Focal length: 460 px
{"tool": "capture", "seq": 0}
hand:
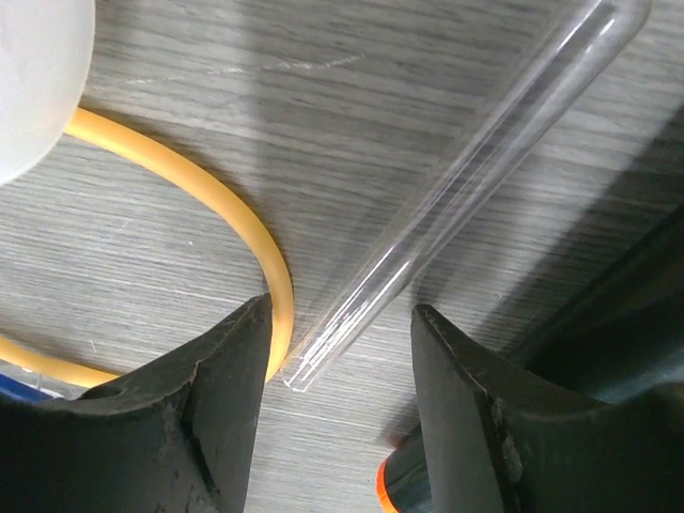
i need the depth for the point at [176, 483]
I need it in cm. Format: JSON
{"value_cm": 7}
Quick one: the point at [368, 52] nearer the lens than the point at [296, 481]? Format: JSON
{"value": true}
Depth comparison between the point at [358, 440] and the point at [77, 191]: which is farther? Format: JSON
{"value": "point at [358, 440]"}
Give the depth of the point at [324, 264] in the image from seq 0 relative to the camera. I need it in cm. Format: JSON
{"value_cm": 14}
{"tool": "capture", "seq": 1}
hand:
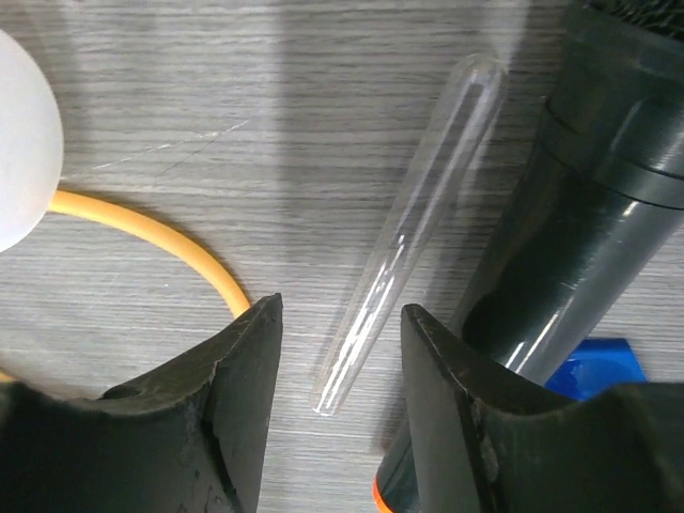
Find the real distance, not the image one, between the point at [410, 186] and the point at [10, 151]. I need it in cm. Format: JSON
{"value_cm": 11}
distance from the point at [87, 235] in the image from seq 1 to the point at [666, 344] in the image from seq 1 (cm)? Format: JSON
{"value_cm": 22}
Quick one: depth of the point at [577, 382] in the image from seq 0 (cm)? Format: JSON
{"value_cm": 12}
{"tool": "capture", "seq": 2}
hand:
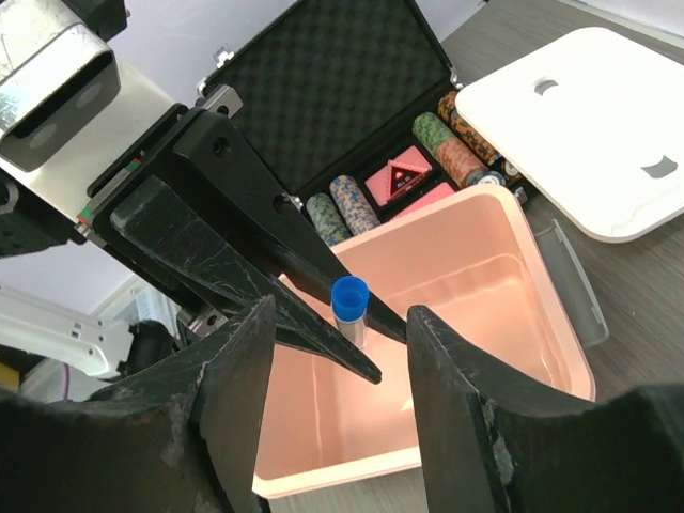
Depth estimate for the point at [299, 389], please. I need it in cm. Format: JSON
{"value_cm": 50}
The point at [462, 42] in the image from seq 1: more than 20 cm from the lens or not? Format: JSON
{"value": false}
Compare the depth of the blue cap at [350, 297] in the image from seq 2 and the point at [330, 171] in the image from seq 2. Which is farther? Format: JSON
{"value": "point at [330, 171] in the image from seq 2"}
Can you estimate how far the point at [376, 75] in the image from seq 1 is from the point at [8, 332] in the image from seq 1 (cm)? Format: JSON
{"value_cm": 19}
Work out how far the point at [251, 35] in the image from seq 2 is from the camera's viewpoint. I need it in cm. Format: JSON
{"value_cm": 70}
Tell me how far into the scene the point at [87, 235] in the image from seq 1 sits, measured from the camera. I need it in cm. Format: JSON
{"value_cm": 17}
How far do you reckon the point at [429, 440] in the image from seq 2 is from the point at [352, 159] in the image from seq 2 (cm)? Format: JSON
{"value_cm": 60}
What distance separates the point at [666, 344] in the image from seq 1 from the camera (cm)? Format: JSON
{"value_cm": 17}
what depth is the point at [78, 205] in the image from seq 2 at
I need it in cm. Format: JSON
{"value_cm": 16}
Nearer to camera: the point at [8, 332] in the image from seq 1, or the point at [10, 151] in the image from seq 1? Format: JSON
{"value": "point at [10, 151] in the image from seq 1"}
